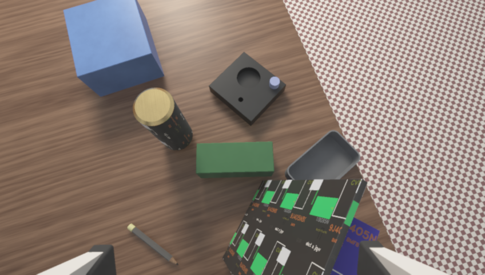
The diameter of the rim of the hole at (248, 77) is 42 millimeters.
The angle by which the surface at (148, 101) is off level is 0°.
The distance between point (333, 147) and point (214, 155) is 202 millimeters.
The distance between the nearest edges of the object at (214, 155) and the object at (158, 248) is 119 millimeters.
